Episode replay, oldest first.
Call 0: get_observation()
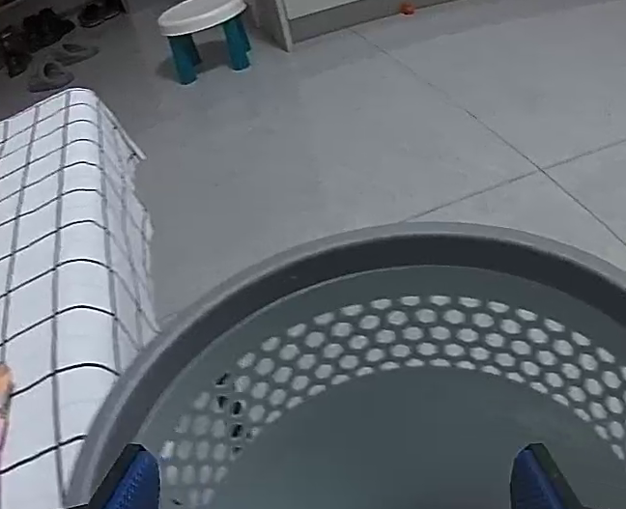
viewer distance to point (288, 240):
1049 mm
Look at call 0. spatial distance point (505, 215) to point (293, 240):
370 mm
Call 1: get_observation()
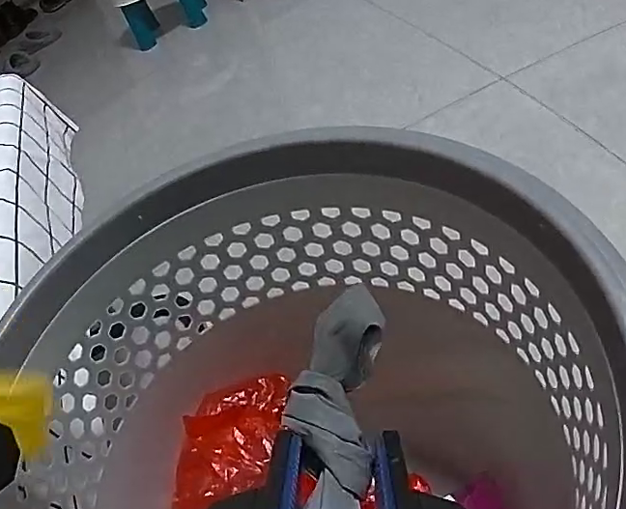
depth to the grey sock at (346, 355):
134 mm
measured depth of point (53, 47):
2059 mm
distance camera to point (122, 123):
1376 mm
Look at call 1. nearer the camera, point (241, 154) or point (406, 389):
point (241, 154)
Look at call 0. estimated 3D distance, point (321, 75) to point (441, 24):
431 mm
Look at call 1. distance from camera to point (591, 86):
916 mm
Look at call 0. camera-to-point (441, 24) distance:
1643 mm
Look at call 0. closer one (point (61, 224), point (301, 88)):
point (61, 224)
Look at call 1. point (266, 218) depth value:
278 mm
